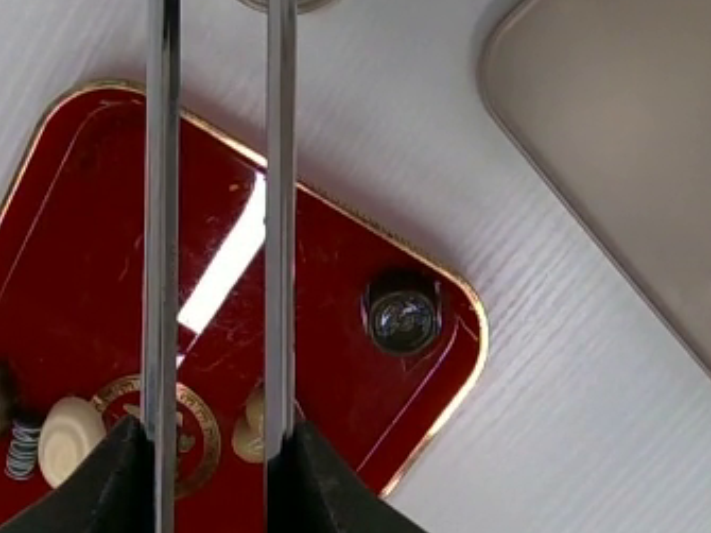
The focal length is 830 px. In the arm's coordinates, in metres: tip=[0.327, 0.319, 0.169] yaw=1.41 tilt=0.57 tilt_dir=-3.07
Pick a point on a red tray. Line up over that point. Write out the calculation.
Red tray: pixel (47, 304)
Spot straight below the gripper: (288, 252)
Gap right in the picture ~ -0.089 m
Gap up in the picture ~ -0.024 m
Picture right, in the arm's axes = (cos(yaw), sin(yaw)) = (cos(1.41), sin(1.41)) = (0.160, 0.987)
Picture up, in the arm's axes = (-sin(yaw), cos(yaw)) = (-0.987, 0.160)
Move = gap right * picture right + gap up * picture up = -0.089 * (0.160, 0.987) + (-0.024) * (-0.987, 0.160) = (0.009, -0.092) m
New position = tip + move = (0.327, 0.319) + (0.009, -0.092) = (0.336, 0.227) m
Length of the move = sqrt(0.009**2 + (-0.092)**2) = 0.092 m
Lined up before moving (within 0.02 m)? 0.092 >= 0.02, so no
